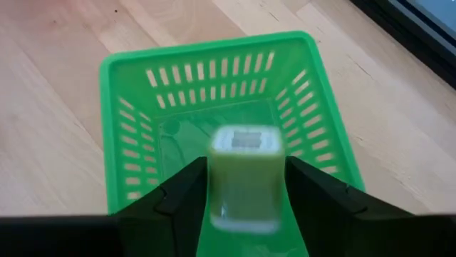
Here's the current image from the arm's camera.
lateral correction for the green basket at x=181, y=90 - Left
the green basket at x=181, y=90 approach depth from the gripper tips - 50 mm
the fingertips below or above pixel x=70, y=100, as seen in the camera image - Below
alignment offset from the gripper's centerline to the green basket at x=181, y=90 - Left: 40 mm, up: 26 mm
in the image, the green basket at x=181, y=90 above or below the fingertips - Above
